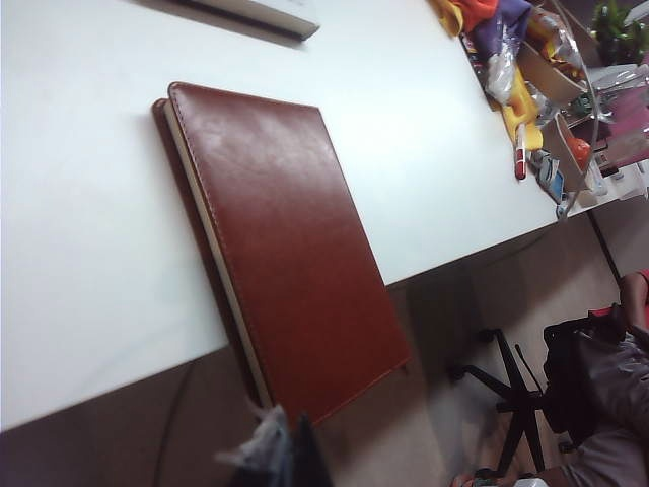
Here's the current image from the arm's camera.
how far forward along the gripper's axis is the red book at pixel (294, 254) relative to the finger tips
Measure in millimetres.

About 193 mm.

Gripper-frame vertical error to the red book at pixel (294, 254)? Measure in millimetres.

Down: 71 mm.

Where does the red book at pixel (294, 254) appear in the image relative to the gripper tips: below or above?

Above.

